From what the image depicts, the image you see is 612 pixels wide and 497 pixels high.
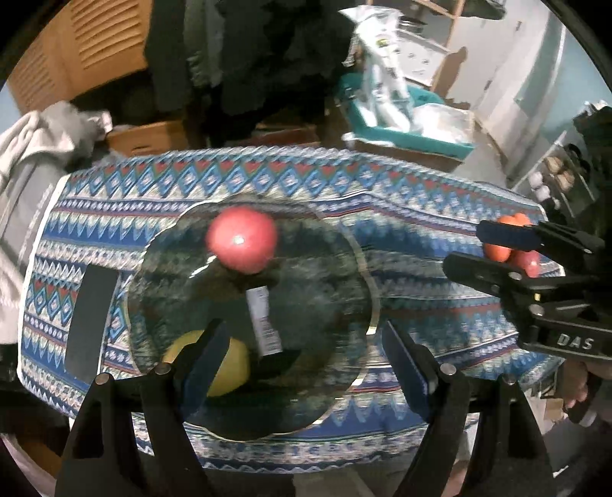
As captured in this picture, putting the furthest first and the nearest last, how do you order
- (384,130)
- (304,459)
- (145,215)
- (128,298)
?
1. (384,130)
2. (145,215)
3. (128,298)
4. (304,459)

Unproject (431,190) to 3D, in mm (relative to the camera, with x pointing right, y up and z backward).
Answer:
(206, 109, -331)

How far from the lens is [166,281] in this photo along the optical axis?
0.813ft

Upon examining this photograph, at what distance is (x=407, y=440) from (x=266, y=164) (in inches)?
15.19

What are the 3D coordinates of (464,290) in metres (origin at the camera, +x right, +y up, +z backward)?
(0.233, -0.048, -0.282)

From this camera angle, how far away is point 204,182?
29.1cm

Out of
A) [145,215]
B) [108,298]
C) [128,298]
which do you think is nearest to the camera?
[128,298]

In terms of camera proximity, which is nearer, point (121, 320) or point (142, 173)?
point (121, 320)

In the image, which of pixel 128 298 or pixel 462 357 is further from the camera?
pixel 462 357

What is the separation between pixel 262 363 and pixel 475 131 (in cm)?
201.8

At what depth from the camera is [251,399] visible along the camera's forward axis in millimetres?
189

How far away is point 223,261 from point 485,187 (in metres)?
0.486

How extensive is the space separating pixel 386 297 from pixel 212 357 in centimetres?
19.6

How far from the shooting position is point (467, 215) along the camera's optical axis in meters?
0.336

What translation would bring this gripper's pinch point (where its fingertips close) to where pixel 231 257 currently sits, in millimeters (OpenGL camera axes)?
(-66, 35, -76)

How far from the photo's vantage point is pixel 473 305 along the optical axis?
0.276 meters

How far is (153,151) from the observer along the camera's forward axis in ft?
2.051

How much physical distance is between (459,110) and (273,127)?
1.924ft

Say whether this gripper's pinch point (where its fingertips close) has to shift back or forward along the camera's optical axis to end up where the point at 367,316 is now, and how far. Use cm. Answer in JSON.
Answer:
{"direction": "forward", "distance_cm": 7.0}

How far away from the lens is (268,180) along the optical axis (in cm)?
30.4

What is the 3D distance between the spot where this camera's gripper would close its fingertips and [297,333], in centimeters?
11.5

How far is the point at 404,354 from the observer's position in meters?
0.085

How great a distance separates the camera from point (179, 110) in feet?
1.791

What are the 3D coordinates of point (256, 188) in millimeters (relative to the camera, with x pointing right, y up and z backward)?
(-64, 93, -300)

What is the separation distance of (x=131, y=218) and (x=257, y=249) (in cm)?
21.3

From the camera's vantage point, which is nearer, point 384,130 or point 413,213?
point 413,213

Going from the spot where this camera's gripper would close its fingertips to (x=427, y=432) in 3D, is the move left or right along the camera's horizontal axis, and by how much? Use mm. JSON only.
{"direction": "right", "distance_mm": 36}
